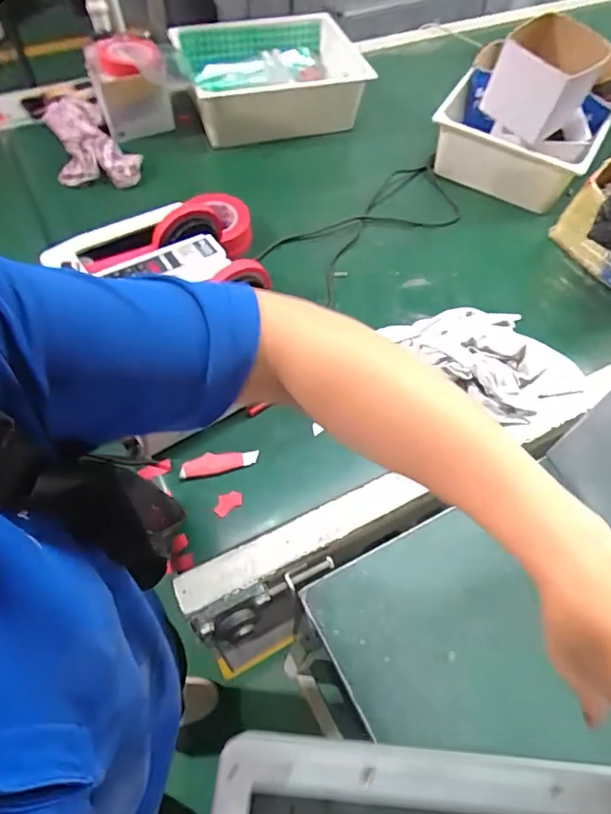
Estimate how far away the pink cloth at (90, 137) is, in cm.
100.6
